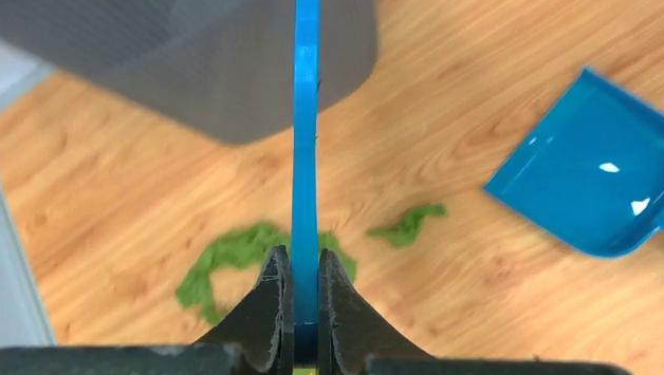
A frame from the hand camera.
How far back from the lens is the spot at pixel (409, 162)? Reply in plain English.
The depth of the spot at pixel (409, 162) is 16.1 in.
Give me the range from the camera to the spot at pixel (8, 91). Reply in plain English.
The distance between the lens and the spot at pixel (8, 91) is 20.8 in.
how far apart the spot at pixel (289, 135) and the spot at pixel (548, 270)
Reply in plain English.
The Euclidean distance from the spot at pixel (289, 135) to the spot at pixel (548, 270) measures 10.0 in.
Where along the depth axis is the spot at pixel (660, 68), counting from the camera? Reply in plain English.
The spot at pixel (660, 68) sits 14.9 in from the camera.
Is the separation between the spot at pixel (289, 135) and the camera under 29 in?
yep
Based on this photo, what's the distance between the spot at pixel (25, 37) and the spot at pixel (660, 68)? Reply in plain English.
In the real scene, the spot at pixel (25, 37) and the spot at pixel (660, 68) are separated by 17.4 in, point to point.
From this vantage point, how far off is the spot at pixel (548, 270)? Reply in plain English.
From the viewpoint of this photo, the spot at pixel (548, 270) is 14.5 in away.
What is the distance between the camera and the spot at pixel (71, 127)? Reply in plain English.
Looking through the camera, the spot at pixel (71, 127) is about 19.5 in away.
